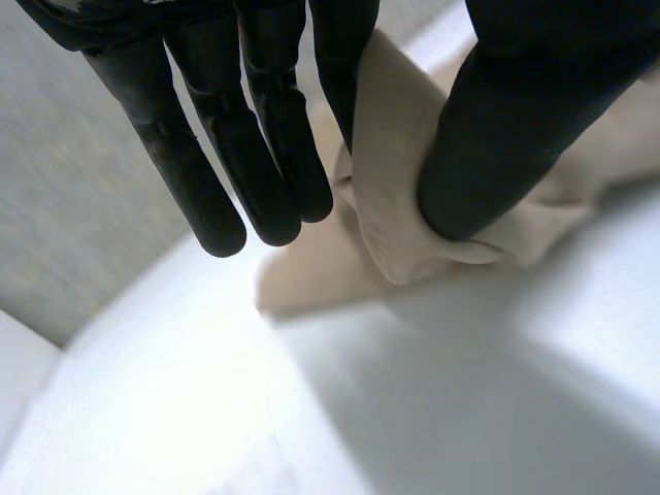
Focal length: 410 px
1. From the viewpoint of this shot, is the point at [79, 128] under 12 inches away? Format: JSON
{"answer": false}
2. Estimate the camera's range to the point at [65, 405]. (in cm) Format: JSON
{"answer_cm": 48.2}
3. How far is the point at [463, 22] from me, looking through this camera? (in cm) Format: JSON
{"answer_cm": 66.1}
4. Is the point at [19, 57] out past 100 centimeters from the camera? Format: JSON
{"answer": false}
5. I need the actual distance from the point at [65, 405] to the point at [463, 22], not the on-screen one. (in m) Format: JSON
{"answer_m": 0.799}
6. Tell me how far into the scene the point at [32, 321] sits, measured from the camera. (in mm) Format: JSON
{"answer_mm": 669}
